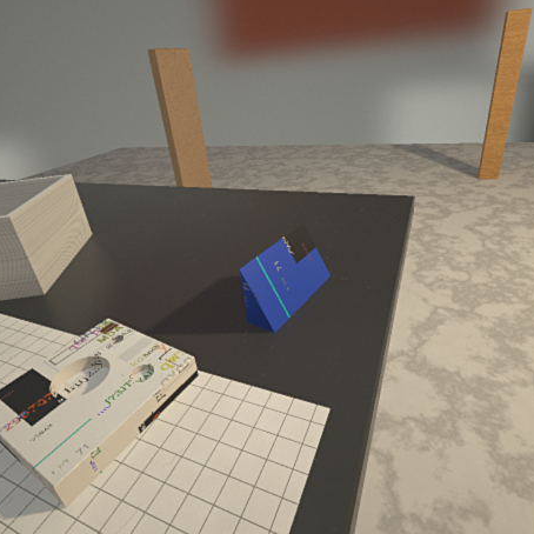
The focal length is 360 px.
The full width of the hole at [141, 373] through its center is 1.5 cm.
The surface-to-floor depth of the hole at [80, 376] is 1.0 cm.
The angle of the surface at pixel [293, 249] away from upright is 29 degrees.
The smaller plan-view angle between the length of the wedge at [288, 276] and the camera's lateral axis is 54 degrees.
